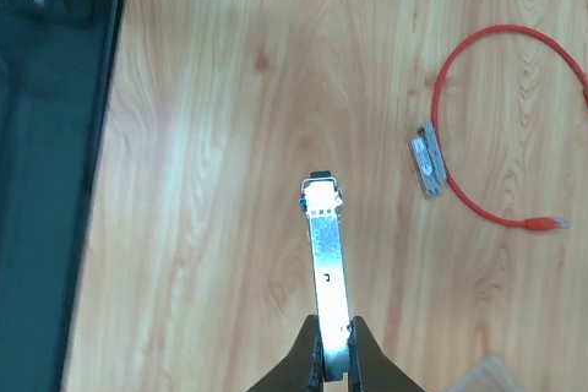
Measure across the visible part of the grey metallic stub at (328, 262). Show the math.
Physical size: about 5.7 cm
Edge pixels: (317, 172), (342, 376)
Size in the image = sqrt((342 - 317)^2 + (376 - 172)^2) = 206 px
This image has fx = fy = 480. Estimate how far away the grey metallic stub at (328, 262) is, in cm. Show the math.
Distance = focal length * physical size / size in the image = 480 * 5.7 / 206 = 13.3 cm
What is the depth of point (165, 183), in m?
0.391
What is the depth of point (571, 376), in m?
0.490
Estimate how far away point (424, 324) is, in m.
0.448
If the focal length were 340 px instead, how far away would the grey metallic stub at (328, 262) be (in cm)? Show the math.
Distance = focal length * physical size / size in the image = 340 * 5.7 / 206 = 9.4 cm
